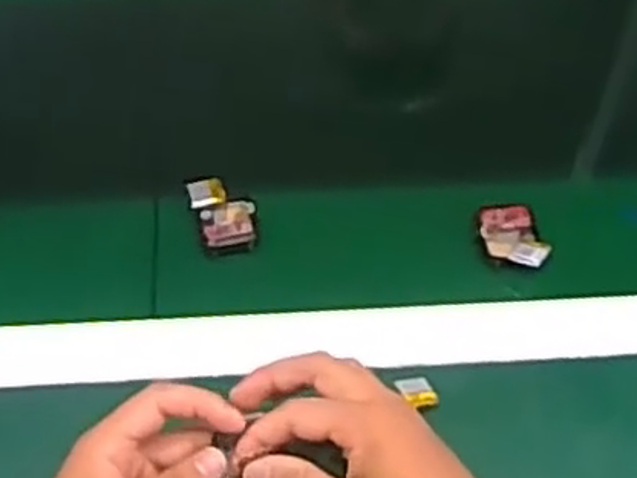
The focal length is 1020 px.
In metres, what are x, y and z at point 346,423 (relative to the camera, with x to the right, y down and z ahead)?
(0.013, 0.085, 0.461)

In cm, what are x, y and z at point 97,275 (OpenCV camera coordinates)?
(-13.7, 2.3, 62.9)

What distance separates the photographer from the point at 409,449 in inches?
17.93

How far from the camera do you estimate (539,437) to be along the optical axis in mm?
572

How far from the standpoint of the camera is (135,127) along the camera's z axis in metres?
0.813

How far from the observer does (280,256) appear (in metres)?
0.628

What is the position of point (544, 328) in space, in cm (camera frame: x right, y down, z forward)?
(13.5, 5.4, 60.7)

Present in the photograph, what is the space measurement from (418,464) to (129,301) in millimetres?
242

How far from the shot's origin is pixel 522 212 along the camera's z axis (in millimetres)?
641

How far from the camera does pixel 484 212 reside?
64.3cm

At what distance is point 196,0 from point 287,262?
264mm

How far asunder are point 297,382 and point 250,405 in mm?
27

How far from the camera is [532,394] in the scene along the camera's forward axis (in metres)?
0.584

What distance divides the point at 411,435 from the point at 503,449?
124mm

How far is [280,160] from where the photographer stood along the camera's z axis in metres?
0.839

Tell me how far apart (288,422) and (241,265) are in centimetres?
17.1

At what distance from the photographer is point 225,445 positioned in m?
0.488
